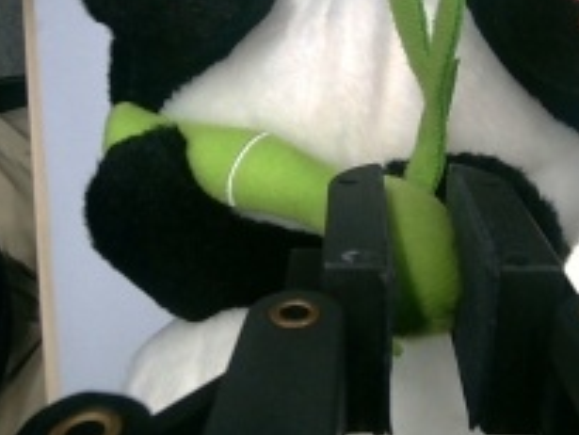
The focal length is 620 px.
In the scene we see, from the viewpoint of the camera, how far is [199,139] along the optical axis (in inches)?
5.64

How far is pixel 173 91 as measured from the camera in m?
0.150

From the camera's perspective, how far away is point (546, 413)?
0.245ft

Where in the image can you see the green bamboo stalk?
(283, 182)

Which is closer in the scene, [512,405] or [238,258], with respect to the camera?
[512,405]

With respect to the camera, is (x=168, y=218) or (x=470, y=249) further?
(x=168, y=218)

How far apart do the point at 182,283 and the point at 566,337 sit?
0.327 ft

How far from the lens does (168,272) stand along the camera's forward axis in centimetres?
14.8

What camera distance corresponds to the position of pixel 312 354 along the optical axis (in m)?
0.065

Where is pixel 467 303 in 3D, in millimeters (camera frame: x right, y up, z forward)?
(25, -12, 86)

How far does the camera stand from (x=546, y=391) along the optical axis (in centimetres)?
7.5

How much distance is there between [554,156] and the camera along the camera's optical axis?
140 millimetres

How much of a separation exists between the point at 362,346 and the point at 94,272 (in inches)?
12.66

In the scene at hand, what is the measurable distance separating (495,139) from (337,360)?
0.298ft

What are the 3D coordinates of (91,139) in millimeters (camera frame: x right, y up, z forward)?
(-123, 49, 397)

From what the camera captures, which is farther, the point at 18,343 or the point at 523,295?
the point at 18,343

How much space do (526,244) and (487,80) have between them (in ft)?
0.232

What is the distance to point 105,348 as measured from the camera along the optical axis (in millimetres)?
363
